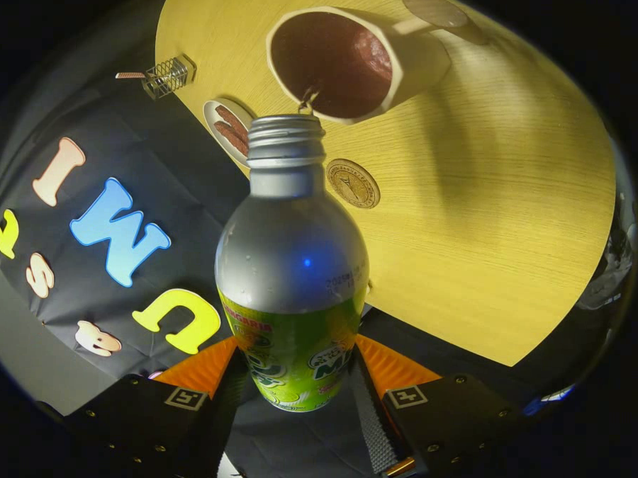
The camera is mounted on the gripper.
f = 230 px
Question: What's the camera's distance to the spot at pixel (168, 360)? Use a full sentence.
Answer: From the viewpoint of this photo, the spot at pixel (168, 360) is 66.1 centimeters away.

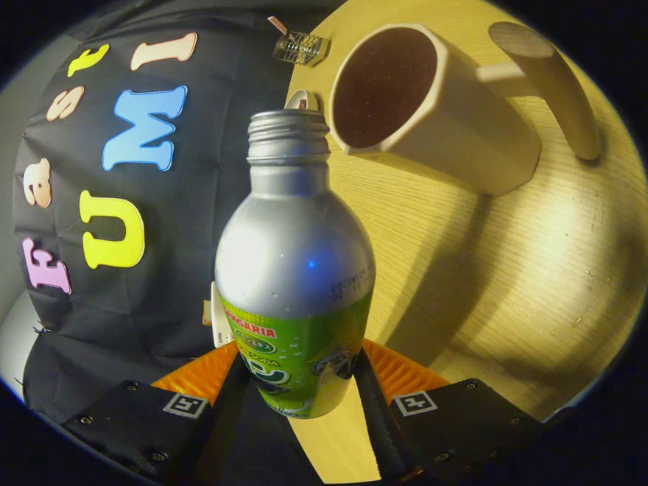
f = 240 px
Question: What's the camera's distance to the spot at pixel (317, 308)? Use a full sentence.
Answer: From the viewpoint of this photo, the spot at pixel (317, 308) is 7.4 centimeters away.

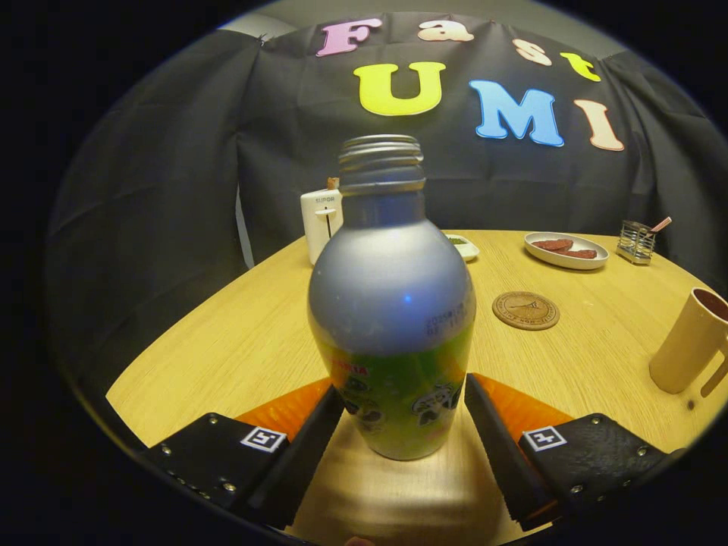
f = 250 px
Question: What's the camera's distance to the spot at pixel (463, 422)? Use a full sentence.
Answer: From the viewpoint of this photo, the spot at pixel (463, 422) is 14.0 centimeters away.

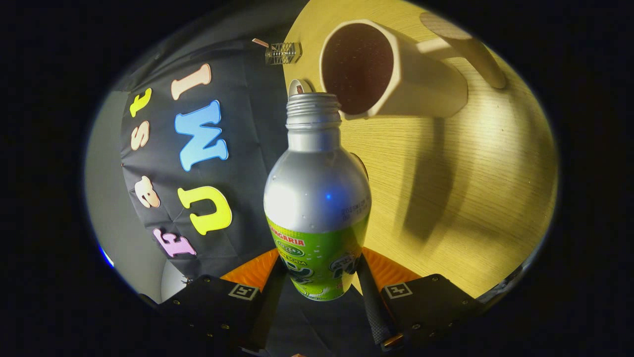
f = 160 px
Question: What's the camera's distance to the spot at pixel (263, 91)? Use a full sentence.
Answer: From the viewpoint of this photo, the spot at pixel (263, 91) is 63.2 centimeters away.

